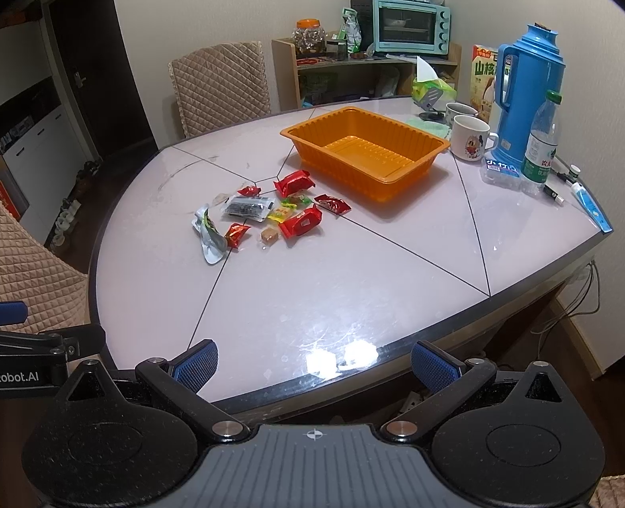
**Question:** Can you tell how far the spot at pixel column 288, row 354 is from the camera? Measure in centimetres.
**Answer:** 32.7 cm.

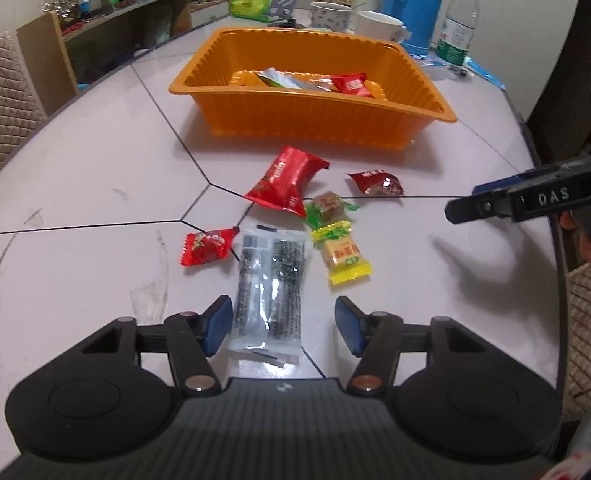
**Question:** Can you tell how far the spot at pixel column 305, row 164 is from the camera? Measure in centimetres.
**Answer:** 21.7 cm.

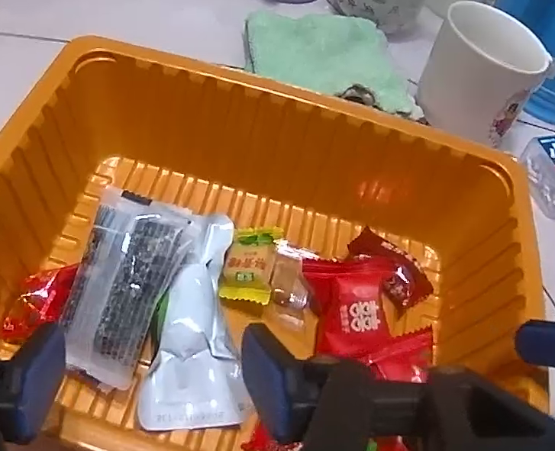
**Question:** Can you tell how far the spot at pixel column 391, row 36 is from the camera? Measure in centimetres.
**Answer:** 49.2 cm.

